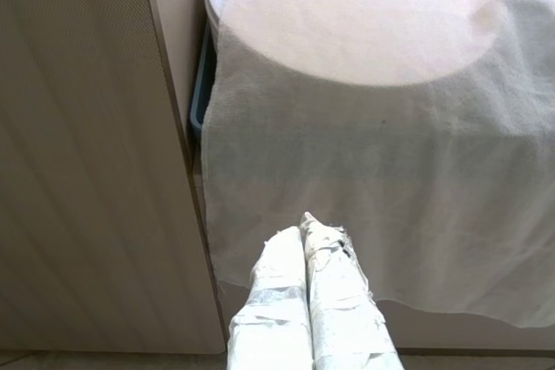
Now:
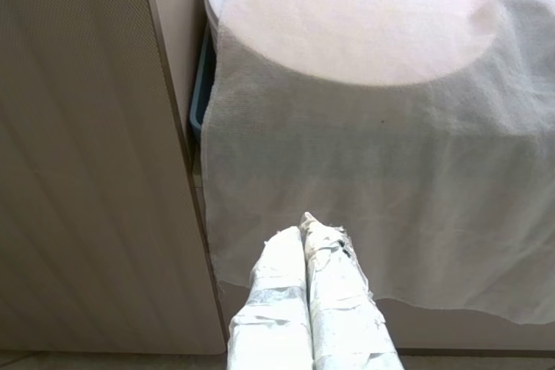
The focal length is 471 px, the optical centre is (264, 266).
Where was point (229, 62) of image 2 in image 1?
[230, 62]
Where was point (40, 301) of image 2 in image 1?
[39, 301]
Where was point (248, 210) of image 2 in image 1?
[249, 210]
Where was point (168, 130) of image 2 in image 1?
[169, 130]
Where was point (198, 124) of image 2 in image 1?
[199, 124]
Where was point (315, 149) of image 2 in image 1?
[316, 149]
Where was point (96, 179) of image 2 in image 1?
[96, 179]
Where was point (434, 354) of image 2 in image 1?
[434, 353]
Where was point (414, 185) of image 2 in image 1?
[415, 185]
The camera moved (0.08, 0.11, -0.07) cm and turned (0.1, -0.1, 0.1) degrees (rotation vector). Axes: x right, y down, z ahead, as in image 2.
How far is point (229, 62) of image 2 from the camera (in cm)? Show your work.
Same point in image 1: (230, 62)
Lens distortion: small
Corrected for the turn = (230, 62) rotated by (-0.1, 0.1, -0.1) degrees = (230, 63)
Shift in x = 230 - 229 = 1 px, too small to triangulate
Depth by eye ≈ 34.3 cm
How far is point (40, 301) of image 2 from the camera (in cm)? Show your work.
Same point in image 1: (39, 301)
Lens distortion: small
Corrected for the turn = (39, 301) rotated by (-0.1, 0.1, -0.1) degrees = (40, 302)
Shift in y = 302 - 301 = 1 px, too small to triangulate
Depth by eye ≈ 56.1 cm
